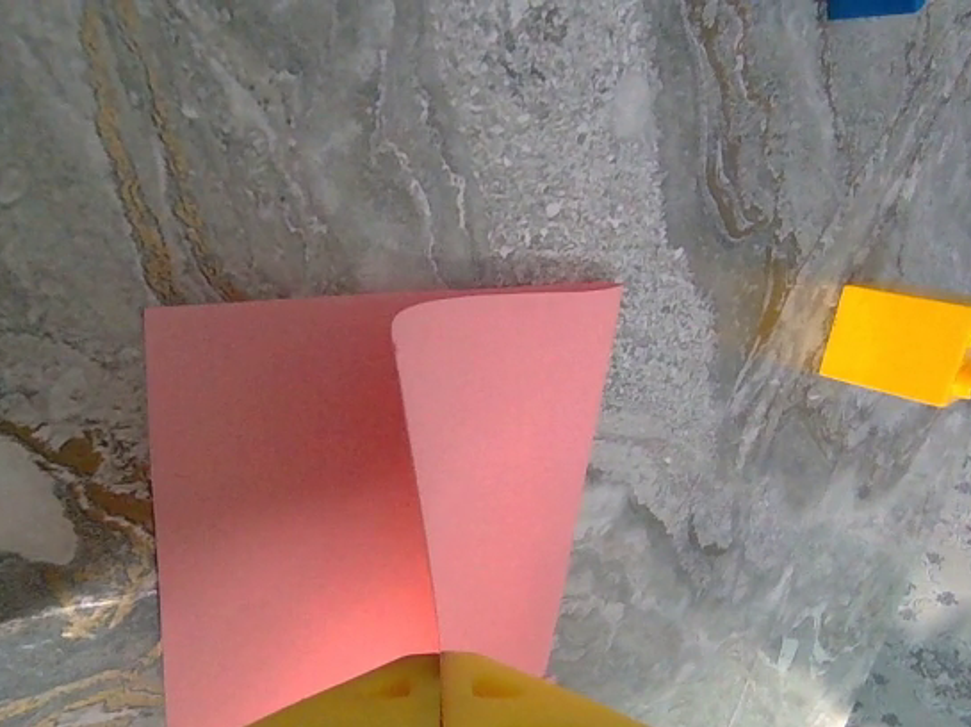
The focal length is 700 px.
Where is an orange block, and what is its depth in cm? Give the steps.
Position in the image: (904, 344)
Edges: (899, 396), (919, 296)
Size in pixels = √((919 - 899)² + (396 - 296)²) = 102 px
Real size ≈ 3.2 cm
Distance from the camera = focal length × real size / size in pixels = 700 × 3.2 / 102 = 22.0 cm
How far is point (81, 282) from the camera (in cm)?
8.1
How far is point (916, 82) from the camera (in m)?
0.216
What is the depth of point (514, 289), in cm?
12.8
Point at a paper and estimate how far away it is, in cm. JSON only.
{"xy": [294, 519], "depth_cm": 11.1}
